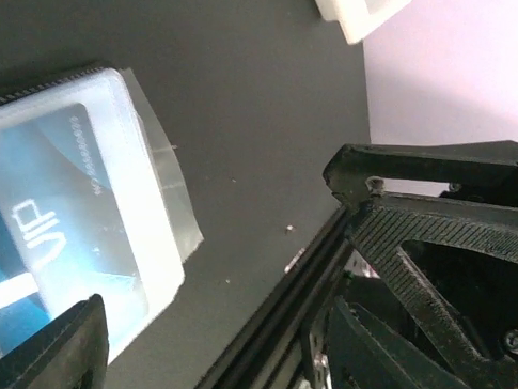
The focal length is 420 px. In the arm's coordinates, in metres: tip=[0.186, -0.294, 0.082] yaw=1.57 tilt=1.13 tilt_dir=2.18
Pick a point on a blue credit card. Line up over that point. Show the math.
Blue credit card: at (20, 204)
Spot straight below the gripper: (37, 295)
Gap right in the picture ≈ -0.009 m
Gap up in the picture ≈ 0.028 m
Picture right, in the arm's axes = (cos(yaw), sin(yaw)) = (cos(1.57), sin(1.57)) = (0.001, 1.000)
Picture up, in the arm's axes = (-sin(yaw), cos(yaw)) = (-1.000, 0.001)
Move = gap right × picture right + gap up × picture up = -0.009 × (0.001, 1.000) + 0.028 × (-1.000, 0.001) = (-0.028, -0.009) m
Target = tip + move = (0.186, -0.294) + (-0.028, -0.009) = (0.158, -0.303) m
Length of the move = √((-0.028)² + (-0.009)²) = 0.029 m
Lined up before moving (within 0.02 m)? 0.029 ≥ 0.02, so no
